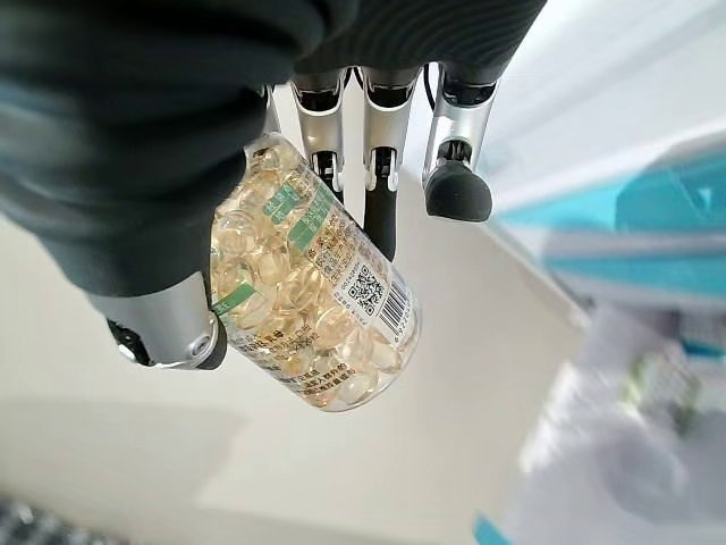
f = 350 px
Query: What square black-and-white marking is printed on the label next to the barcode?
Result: A QR code
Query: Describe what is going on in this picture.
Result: A robotic hand with silver and black fingers is holding a clear container filled with round, pale golden capsules. Behind it is a plain pale surface, with blurry white and turquoise shapes on the right.
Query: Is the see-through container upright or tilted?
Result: It is tilted at an angle.
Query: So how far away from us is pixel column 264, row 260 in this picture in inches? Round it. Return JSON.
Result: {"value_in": 4}
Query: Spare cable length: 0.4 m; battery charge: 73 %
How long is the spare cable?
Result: The spare cable is 0.4 m long.
